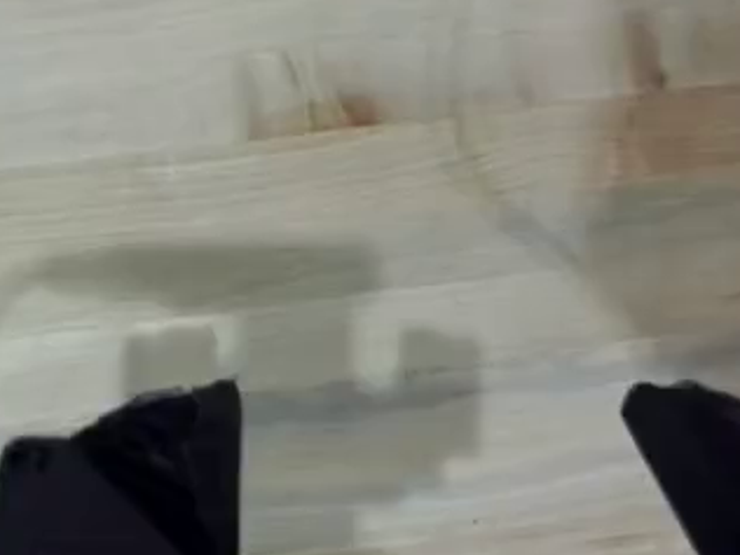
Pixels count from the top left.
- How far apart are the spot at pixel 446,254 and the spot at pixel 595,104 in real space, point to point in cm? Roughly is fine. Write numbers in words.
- twelve centimetres
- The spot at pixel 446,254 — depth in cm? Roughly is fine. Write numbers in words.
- forty-nine centimetres
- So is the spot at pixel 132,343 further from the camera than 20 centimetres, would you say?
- yes
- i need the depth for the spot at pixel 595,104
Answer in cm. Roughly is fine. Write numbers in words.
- fifty-one centimetres
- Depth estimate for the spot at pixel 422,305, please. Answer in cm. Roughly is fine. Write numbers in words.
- forty-nine centimetres
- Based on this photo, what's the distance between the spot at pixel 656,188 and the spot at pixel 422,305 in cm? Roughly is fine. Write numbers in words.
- fifteen centimetres
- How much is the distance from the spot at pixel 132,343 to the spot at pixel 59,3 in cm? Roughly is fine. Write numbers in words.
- nineteen centimetres
